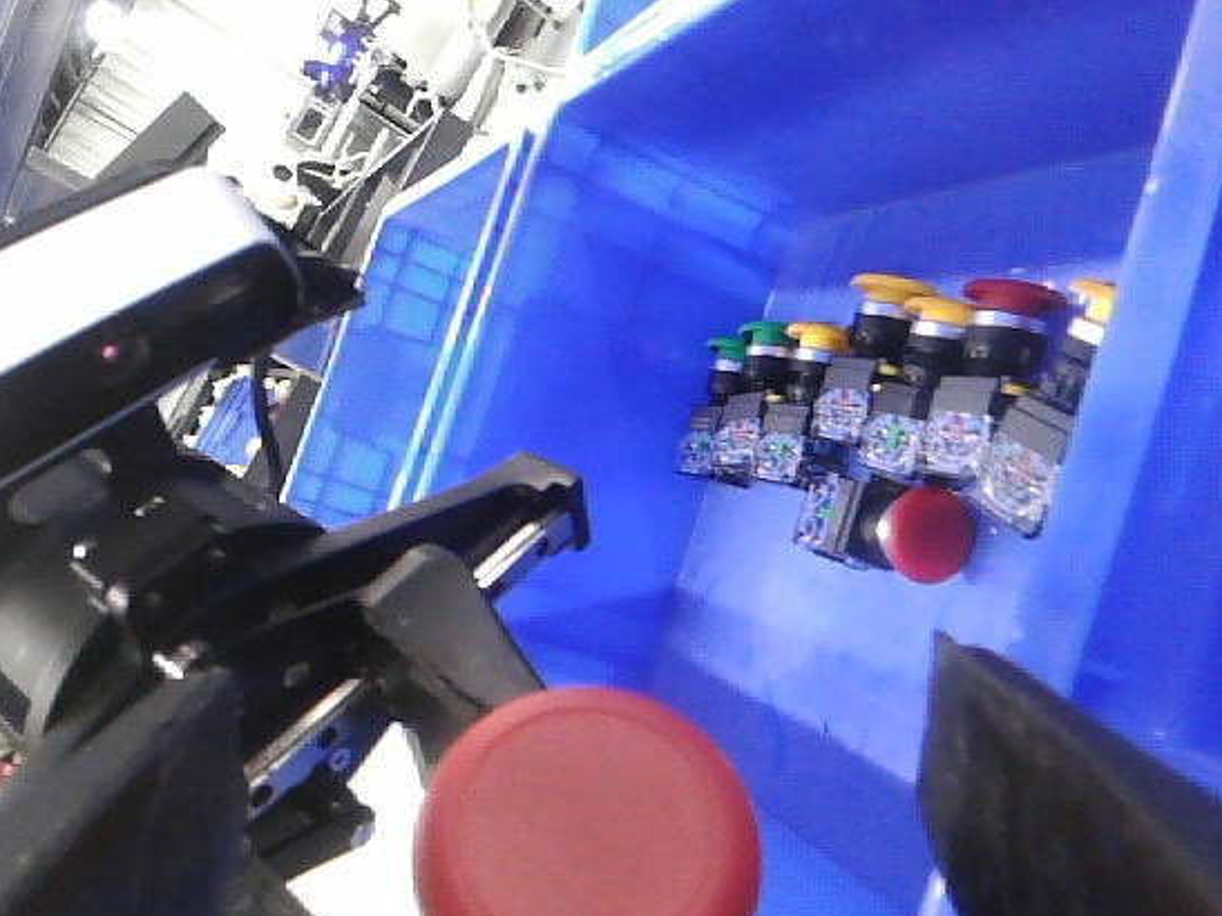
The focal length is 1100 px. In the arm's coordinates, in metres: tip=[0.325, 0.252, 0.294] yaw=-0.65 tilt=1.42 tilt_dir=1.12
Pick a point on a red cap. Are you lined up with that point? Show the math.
Red cap: pixel (588, 838)
Where the gripper would land if lowered vertically: (668, 783)
Offset right in the image: about -0.007 m
Offset up in the image: about -0.005 m
Image right, in the arm's axes = (cos(yaw), sin(yaw)) = (cos(-0.65), sin(-0.65)) = (0.796, -0.605)
Image up, in the arm's axes = (-sin(yaw), cos(yaw)) = (0.605, 0.796)
Move = offset right * image right + offset up * image up = -0.007 * (0.796, -0.605) + (-0.005) * (0.605, 0.796) = (-0.009, 0.000) m
Goal = tip + move = (0.325, 0.252) + (-0.009, 0.000) = (0.316, 0.252) m
Distance to move = sqrt((-0.009)^2 + 0.000^2) = 0.009 m
Lined up (within 0.02 m)? 0.009 < 0.02, so yes
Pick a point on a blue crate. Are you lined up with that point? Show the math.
Blue crate: pixel (946, 106)
Where the gripper would land if lowered vertically: (668, 783)
Offset right in the image: about 0.052 m
Offset up in the image: about 0.350 m
Image right, in the arm's axes = (cos(yaw), sin(yaw)) = (cos(-0.65), sin(-0.65)) = (0.796, -0.605)
Image up, in the arm's axes = (-sin(yaw), cos(yaw)) = (0.605, 0.796)
Move = offset right * image right + offset up * image up = 0.052 * (0.796, -0.605) + 0.350 * (0.605, 0.796) = (0.253, 0.247) m
Goal = tip + move = (0.325, 0.252) + (0.253, 0.247) = (0.578, 0.499) m
Distance to move = sqrt(0.253^2 + 0.247^2) = 0.354 m
Lined up (within 0.02 m)? 0.354 >= 0.02, so no
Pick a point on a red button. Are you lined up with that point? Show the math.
Red button: pixel (1004, 296)
Where the gripper would land if lowered vertically: (668, 783)
Offset right in the image: about 0.020 m
Offset up in the image: about 0.293 m
Image right, in the arm's axes = (cos(yaw), sin(yaw)) = (cos(-0.65), sin(-0.65)) = (0.796, -0.605)
Image up, in the arm's axes = (-sin(yaw), cos(yaw)) = (0.605, 0.796)
Move = offset right * image right + offset up * image up = 0.020 * (0.796, -0.605) + 0.293 * (0.605, 0.796) = (0.193, 0.221) m
Goal = tip + move = (0.325, 0.252) + (0.193, 0.221) = (0.518, 0.473) m
Distance to move = sqrt(0.193^2 + 0.221^2) = 0.293 m
Lined up (within 0.02 m)? 0.293 >= 0.02, so no
